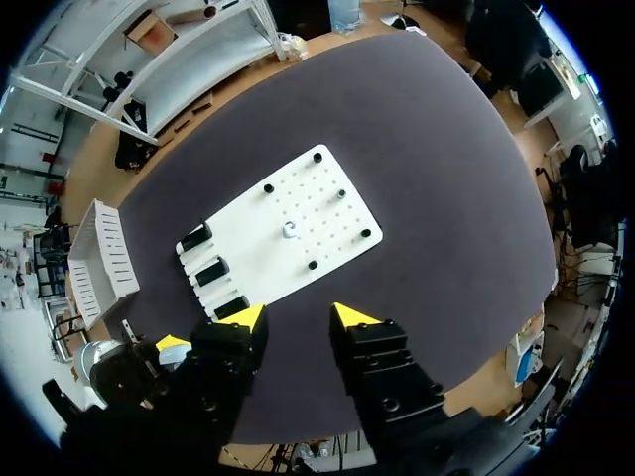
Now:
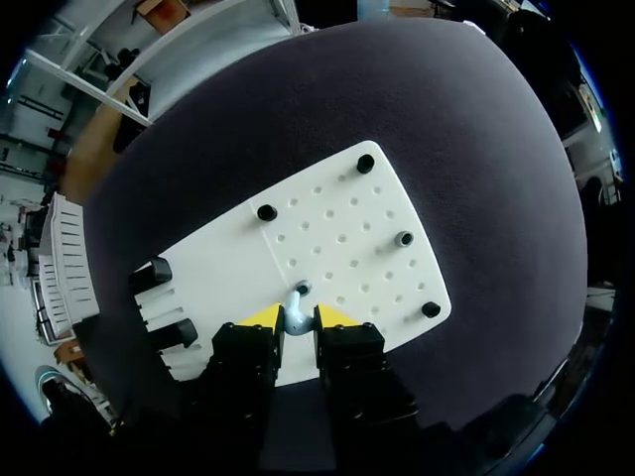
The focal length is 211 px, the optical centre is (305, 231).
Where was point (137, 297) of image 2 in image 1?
[182, 256]
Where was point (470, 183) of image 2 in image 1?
[389, 158]
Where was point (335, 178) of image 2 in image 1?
[302, 167]
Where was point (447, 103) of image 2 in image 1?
[375, 108]
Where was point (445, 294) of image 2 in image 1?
[376, 224]
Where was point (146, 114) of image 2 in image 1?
[145, 130]
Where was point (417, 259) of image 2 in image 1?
[352, 204]
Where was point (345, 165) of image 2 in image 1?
[307, 159]
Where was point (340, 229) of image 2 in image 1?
[308, 193]
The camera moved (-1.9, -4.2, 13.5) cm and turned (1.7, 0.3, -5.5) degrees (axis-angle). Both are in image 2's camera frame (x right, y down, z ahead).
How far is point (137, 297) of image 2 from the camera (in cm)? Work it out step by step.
Same point in image 1: (182, 256)
Lens distortion: too large to triangulate
Depth ≈ 17.8 cm
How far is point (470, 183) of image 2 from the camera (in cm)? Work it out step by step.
Same point in image 1: (389, 158)
Lens distortion: too large to triangulate
Depth ≈ 14.0 cm
